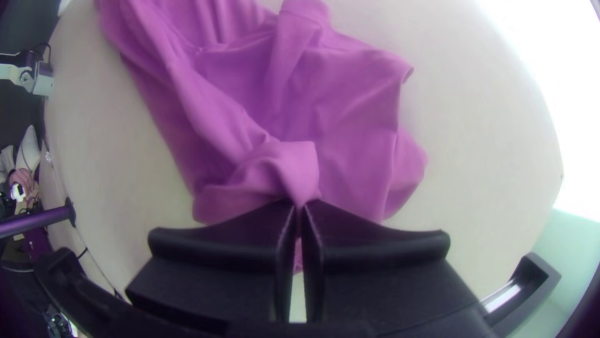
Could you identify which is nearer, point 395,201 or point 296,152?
point 296,152

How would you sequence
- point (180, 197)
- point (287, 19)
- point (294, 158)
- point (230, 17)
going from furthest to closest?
point (180, 197)
point (230, 17)
point (287, 19)
point (294, 158)

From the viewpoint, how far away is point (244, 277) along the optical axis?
36mm

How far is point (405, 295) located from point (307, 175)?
76 millimetres

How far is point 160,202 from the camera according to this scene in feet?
0.629

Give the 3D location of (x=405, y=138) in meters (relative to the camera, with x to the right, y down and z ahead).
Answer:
(0.077, -0.004, 0.146)

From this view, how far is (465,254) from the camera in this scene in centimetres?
16.8

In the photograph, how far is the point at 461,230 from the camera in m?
0.169

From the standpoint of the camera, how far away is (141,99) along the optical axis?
0.192 m

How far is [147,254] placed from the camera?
0.196m

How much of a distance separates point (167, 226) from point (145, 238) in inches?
2.03

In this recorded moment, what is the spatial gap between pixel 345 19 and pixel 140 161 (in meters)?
0.262

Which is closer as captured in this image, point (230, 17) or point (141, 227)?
point (230, 17)

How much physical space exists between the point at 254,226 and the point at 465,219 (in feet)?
0.740

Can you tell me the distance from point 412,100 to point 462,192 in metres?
0.109

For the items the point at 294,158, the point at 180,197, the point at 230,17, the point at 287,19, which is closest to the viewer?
the point at 294,158

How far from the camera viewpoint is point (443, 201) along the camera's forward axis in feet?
0.559

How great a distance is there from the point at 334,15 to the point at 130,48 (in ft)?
0.757

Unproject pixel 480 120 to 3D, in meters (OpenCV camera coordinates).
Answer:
(0.189, -0.024, 0.166)

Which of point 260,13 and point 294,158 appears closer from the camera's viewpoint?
point 294,158

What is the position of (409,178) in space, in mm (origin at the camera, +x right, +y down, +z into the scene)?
(80, 26, 144)

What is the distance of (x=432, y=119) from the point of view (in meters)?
0.171

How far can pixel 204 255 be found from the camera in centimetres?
3.7
